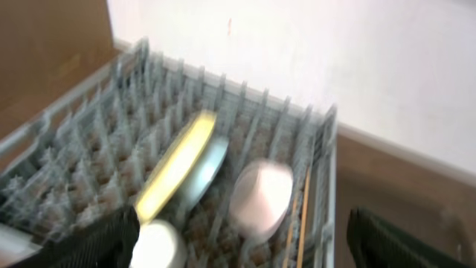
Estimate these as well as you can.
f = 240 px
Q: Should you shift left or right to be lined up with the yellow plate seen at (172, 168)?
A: Looks like left.
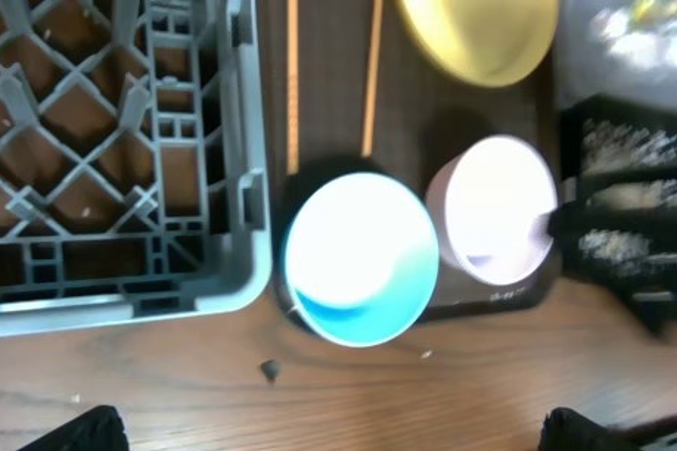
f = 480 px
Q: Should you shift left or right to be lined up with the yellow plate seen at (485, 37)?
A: Looks like right.
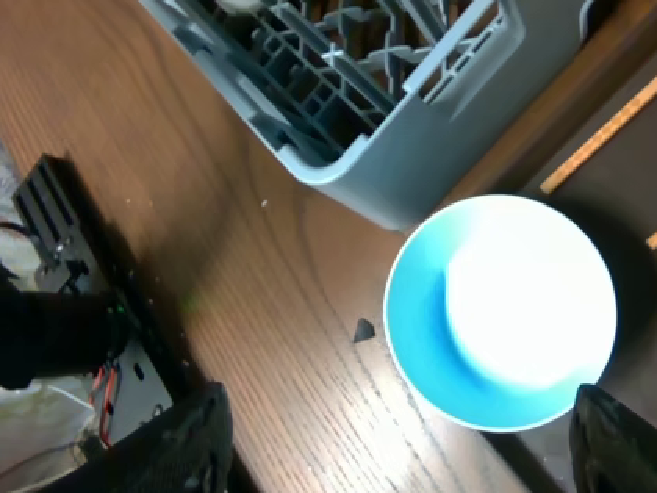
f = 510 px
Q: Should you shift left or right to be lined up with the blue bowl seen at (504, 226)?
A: Looks like right.
